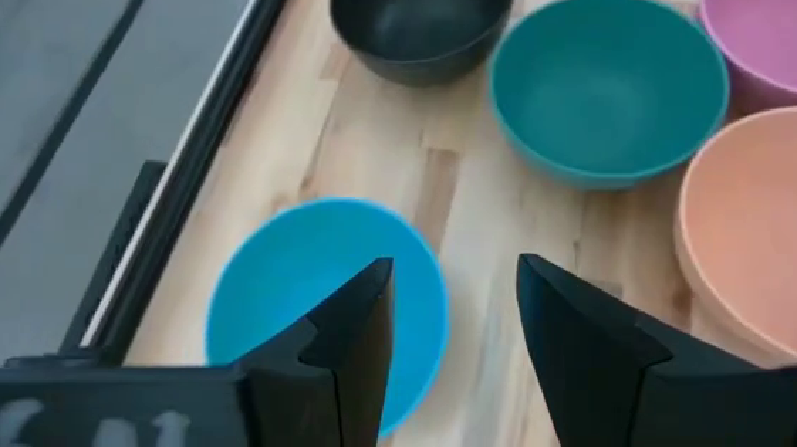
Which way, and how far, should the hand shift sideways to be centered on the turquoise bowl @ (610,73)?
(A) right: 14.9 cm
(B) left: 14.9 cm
A
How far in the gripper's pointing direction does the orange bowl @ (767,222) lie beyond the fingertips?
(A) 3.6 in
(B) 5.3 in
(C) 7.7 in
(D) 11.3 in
C
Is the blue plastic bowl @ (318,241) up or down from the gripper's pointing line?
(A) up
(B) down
B
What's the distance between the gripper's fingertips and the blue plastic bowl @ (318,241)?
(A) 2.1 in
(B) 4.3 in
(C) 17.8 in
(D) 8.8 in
D
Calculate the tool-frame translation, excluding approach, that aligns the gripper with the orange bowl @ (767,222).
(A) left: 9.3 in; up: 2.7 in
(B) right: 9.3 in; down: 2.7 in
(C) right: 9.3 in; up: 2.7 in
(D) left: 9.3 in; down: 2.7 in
B
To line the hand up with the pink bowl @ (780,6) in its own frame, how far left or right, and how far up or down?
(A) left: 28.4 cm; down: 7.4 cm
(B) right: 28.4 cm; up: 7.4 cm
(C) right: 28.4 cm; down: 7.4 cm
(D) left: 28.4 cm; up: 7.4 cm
B
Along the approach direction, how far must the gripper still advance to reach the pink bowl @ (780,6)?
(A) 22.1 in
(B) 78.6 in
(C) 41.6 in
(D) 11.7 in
D
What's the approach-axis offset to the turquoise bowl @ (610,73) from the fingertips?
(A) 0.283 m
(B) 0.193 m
A
